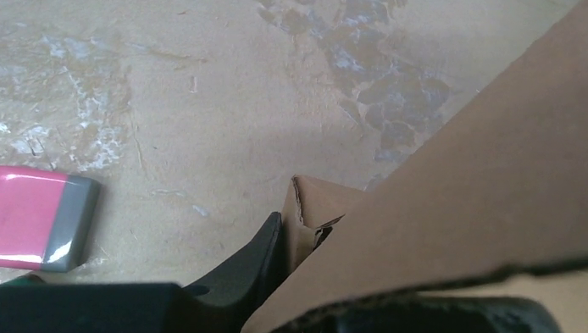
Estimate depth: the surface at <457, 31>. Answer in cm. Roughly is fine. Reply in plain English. I'd estimate 29 cm.
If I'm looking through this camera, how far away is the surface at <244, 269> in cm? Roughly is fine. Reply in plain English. 9 cm, roughly.
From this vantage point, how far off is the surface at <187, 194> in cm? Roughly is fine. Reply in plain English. Approximately 21 cm.
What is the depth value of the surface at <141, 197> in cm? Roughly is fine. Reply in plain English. Approximately 20 cm.
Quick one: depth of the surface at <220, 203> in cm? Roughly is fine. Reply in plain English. Maybe 21 cm.
